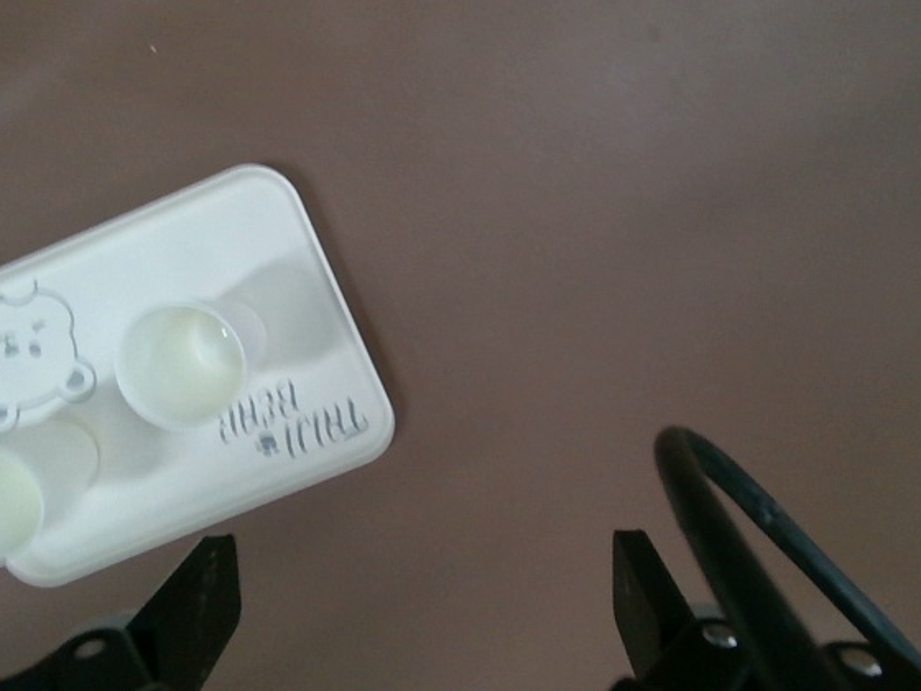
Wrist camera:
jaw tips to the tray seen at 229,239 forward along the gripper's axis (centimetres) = 28.4
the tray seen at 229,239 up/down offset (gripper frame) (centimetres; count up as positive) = 7.5
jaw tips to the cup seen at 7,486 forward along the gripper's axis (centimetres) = 20.6
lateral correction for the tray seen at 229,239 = left
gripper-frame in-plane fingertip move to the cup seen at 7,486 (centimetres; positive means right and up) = [-25.9, -7.0]
